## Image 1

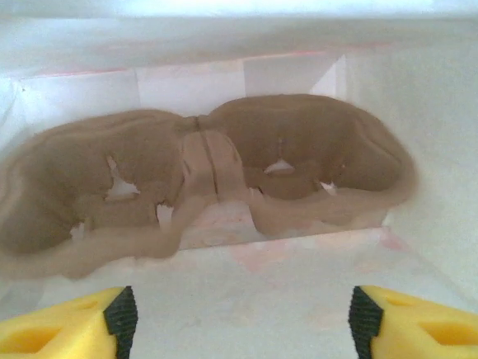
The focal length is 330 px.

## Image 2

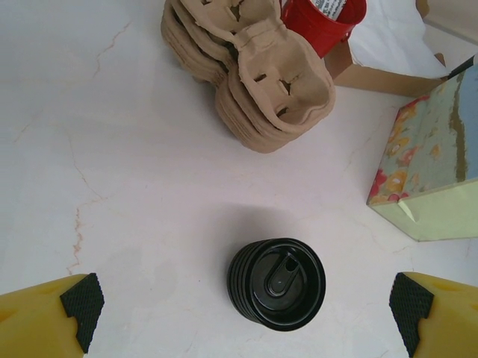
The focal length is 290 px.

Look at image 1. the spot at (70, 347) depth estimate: 63 millimeters
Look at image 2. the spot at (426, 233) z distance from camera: 417 millimeters
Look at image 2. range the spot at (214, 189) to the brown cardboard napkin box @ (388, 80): 346 millimeters
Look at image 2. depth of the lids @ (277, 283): 315 millimeters
